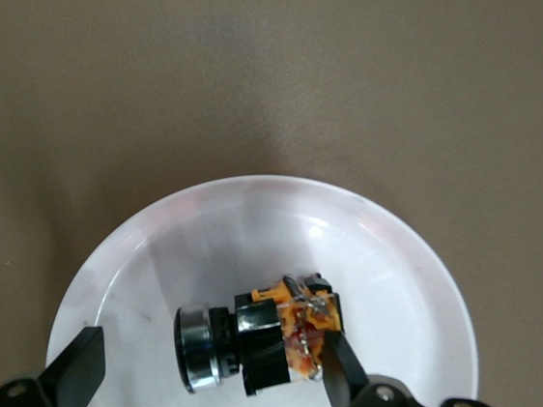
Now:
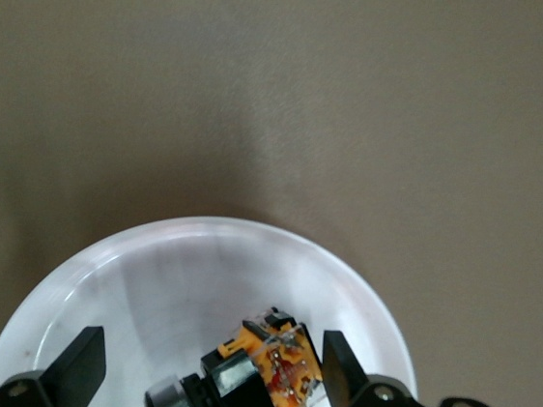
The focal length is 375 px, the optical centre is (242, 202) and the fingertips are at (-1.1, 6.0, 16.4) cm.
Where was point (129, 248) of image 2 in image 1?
[163, 220]
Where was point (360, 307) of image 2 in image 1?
[413, 263]
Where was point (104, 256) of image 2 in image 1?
[140, 230]
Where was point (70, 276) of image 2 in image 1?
[110, 253]
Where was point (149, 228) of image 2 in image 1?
[179, 196]
